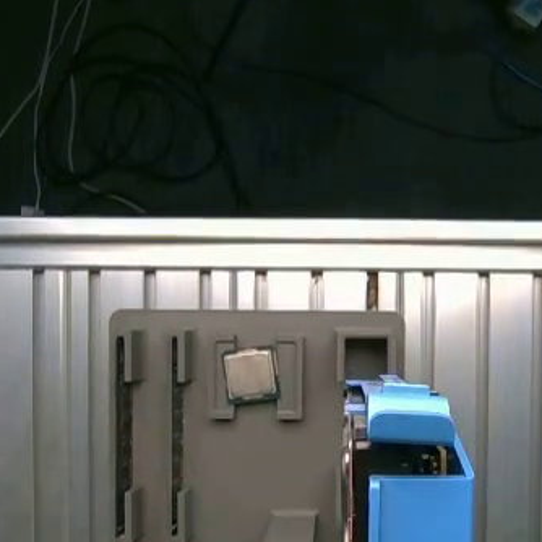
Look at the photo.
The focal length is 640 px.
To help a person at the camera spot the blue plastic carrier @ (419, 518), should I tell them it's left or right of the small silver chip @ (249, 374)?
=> Right.
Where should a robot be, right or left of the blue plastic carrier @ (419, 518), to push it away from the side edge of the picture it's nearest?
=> Right.
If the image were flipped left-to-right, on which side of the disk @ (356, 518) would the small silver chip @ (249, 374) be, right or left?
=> Right.
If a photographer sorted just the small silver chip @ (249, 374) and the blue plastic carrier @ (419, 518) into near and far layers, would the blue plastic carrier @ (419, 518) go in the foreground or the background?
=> The foreground.
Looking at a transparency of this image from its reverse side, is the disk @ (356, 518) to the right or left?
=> Left.
